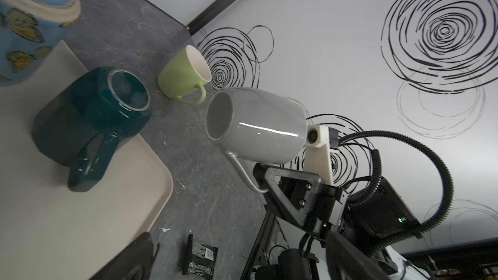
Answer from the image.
**Question:** how do i move the hand so it points straight at the grey mug at (x=256, y=124), left/right and up/down
[metres] Tell me briefly.
**Answer:** Roughly 0.017 m to the right and 0.015 m up.

**Question:** Estimate the sideways and vertical offset of the green mug at (x=184, y=77) from the gripper's line of sight. [metres] Answer in a sentence.
**Answer:** Move the gripper 0.113 m to the left and 0.014 m up.

**Question:** Give the two-axis move, ignoring depth, that centers the gripper on the dark teal mug at (x=98, y=113). [metres] Tell me briefly.
**Answer:** Adjust 0.137 m to the left and 0.024 m up.

**Question:** Do I correct left or right to get aligned with the beige tray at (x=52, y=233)? Tell me briefly.
**Answer:** From what I can see, left.

**Question:** Would moving the gripper 0.13 m in its pointing direction leave it still before the beige tray? (yes/no)
**Answer:** No.

